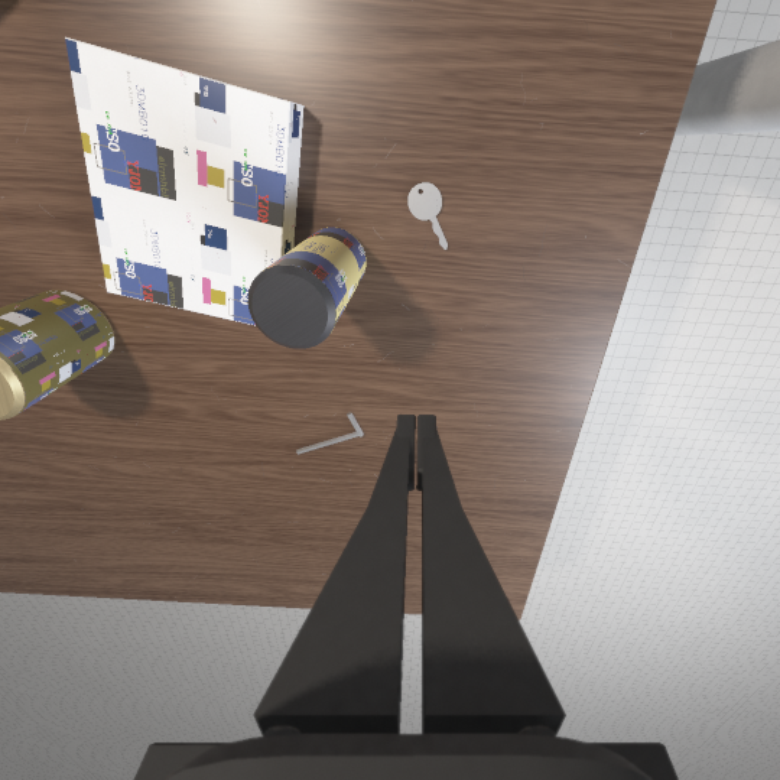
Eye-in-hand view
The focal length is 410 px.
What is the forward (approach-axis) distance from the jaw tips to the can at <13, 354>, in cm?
It's 15.3 cm.

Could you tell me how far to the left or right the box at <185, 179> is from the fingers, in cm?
About 17.0 cm left.

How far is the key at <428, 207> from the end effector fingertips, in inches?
It's 9.6 in.

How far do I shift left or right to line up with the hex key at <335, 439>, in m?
Just about 0.095 m left.

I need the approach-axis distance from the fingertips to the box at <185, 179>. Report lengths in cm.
Something like 21.3 cm.

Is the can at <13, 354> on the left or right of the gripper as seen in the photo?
Looks like left.

